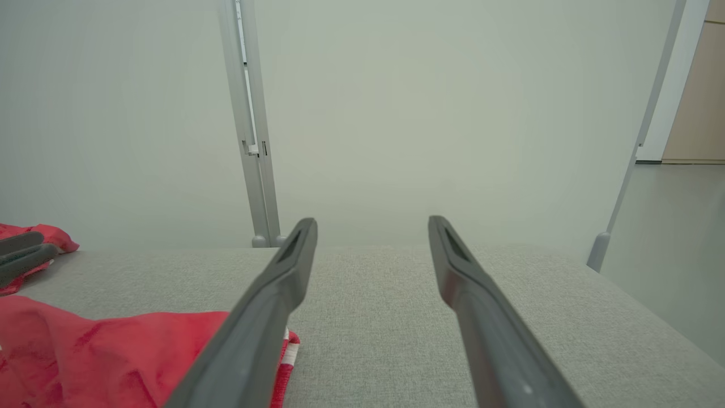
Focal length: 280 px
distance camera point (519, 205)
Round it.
31 inches
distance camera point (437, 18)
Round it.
24 inches
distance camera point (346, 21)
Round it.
24 inches
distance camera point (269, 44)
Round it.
25 inches
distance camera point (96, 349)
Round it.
8 inches
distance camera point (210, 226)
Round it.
31 inches
